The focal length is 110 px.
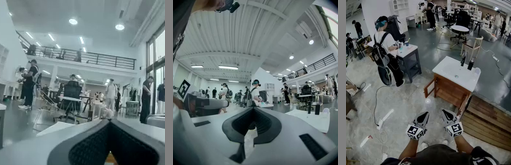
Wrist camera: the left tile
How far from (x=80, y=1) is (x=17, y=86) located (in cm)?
503.6

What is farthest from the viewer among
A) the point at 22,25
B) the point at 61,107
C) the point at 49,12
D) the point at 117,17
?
the point at 22,25

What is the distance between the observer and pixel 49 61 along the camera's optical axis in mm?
6812

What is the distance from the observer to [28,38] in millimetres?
7638

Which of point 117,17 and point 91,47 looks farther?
point 91,47

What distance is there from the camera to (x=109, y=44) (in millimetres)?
6670

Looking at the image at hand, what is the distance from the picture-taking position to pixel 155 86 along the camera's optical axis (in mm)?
4310

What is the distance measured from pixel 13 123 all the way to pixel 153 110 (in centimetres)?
504.0

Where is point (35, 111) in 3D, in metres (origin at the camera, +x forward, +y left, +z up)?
(3.389, 1.464, -0.900)

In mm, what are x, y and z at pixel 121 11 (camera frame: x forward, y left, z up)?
(3999, -1618, 3137)

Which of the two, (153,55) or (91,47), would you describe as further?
(91,47)

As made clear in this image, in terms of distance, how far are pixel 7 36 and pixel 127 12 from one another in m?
5.479

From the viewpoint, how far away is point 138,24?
4980mm

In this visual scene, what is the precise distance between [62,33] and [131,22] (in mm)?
4518

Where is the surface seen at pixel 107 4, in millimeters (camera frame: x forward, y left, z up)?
(4477, -1064, 3839)

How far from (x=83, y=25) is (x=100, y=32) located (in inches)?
46.79

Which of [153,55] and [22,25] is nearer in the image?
[153,55]

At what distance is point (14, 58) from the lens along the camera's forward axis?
4550 mm

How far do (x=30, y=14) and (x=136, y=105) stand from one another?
8349mm

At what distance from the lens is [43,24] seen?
274.53 inches

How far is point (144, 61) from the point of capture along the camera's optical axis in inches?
214.28

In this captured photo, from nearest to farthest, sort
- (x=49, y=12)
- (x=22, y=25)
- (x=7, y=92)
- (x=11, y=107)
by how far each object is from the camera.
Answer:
(x=11, y=107), (x=7, y=92), (x=49, y=12), (x=22, y=25)

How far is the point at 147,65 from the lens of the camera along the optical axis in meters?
5.285
